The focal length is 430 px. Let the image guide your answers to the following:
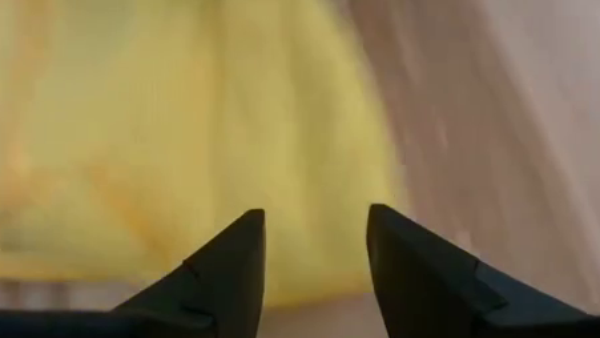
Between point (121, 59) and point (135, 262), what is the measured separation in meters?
0.070

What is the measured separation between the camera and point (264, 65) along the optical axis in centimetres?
14.8

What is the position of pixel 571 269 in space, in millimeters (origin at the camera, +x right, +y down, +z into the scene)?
(86, 32, 140)

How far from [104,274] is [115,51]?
0.252 ft

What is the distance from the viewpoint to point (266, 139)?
142mm

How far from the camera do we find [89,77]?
0.146 meters

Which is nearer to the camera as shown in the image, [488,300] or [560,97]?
[488,300]

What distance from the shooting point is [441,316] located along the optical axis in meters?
0.071

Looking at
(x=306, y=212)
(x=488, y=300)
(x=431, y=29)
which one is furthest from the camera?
(x=431, y=29)

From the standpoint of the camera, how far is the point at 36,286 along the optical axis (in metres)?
0.139

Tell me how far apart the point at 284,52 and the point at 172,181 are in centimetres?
5.8

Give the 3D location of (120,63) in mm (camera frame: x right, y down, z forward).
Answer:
(-63, -37, 147)

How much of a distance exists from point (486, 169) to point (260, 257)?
0.315 ft

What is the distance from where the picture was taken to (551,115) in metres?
0.156

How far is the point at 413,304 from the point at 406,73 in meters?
0.100

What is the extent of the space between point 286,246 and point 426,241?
0.059m

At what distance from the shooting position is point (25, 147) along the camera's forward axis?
0.139 m

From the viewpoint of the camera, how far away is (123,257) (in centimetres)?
13.6

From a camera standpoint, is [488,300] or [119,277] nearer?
[488,300]

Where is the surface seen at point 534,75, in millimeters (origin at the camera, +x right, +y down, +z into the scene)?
(86, -35, 160)

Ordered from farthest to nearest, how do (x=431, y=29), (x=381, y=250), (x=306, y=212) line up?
1. (x=431, y=29)
2. (x=306, y=212)
3. (x=381, y=250)

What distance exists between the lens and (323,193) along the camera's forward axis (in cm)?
13.8

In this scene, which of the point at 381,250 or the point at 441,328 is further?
the point at 381,250
